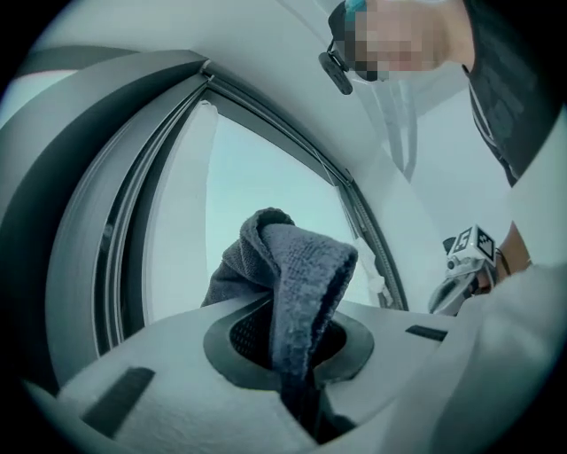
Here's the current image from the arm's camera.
**Question:** Does the point at (x=218, y=240) fall at a range of less than 0.089 m from the camera?
**Answer:** Nope.

**Question:** camera to the point at (x=163, y=207) distance pls
Report lengths in metres. Number only.
**Answer:** 0.136

**Question:** How much farther from the camera is the point at (x=204, y=145) than the point at (x=165, y=248)? Report lengths in metres. Number only.
**Answer:** 0.112

**Question:** The point at (x=278, y=191) is how far from the camera? Report lengths in metres. Number only.
**Answer:** 0.387

**Question:** Along the viewing direction, how far away is the point at (x=170, y=207)? Report lengths in metres. Number only.
**Answer:** 0.148

**Question:** Say whether the point at (x=216, y=230) is located less than 0.4 m from the camera that shot this.
**Answer:** Yep.

**Question:** Measure the point at (x=163, y=207) to the point at (x=170, y=207), straight line. Report lengths in metres. Number only.
**Answer:** 0.012

